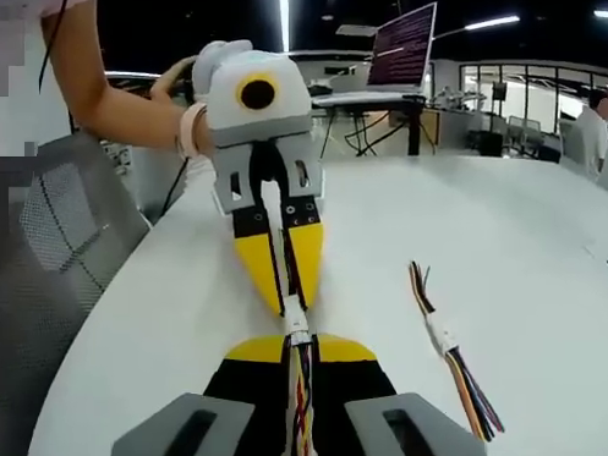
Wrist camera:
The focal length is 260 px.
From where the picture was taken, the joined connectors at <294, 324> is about 0.131 meters away.
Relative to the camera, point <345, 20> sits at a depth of 3.588 meters.
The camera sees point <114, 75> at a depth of 3.263 meters.
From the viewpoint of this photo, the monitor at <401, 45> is 0.517 meters away.
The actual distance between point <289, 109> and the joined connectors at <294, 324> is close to 0.141 meters.
